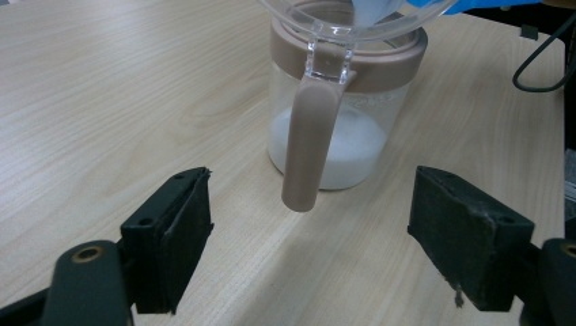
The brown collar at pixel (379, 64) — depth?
Depth: 0.127 m.
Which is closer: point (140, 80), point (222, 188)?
Point (222, 188) is closer to the camera.
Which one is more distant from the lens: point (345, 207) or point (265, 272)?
Point (345, 207) is more distant.
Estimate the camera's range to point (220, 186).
Roughly 0.190 m.
